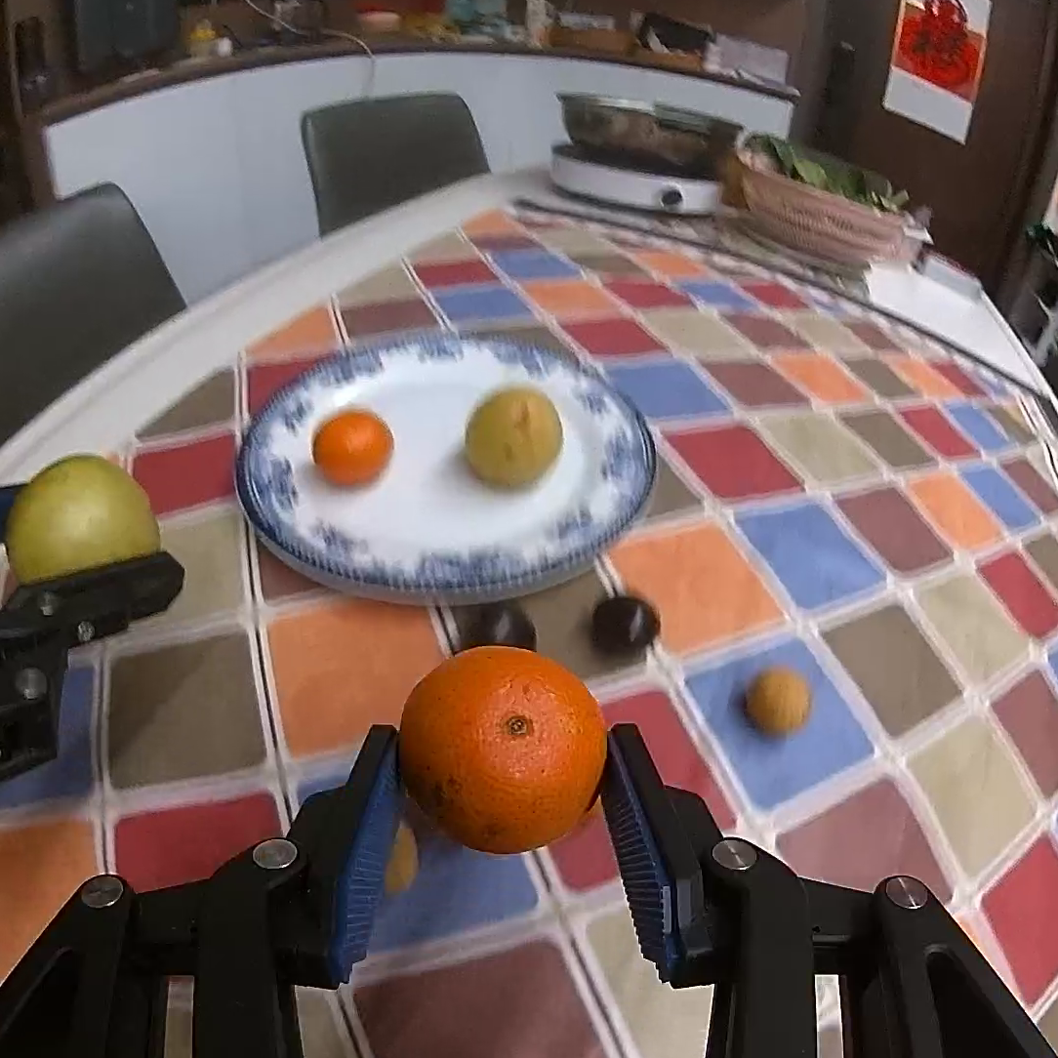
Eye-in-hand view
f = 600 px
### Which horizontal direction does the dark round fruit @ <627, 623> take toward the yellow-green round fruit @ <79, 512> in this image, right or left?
left

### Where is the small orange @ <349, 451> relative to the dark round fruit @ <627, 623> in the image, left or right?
left

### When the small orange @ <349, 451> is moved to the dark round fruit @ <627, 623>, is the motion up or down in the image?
down

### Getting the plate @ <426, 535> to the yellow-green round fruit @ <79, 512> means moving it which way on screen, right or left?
left

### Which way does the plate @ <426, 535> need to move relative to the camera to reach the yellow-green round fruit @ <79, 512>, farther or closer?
closer

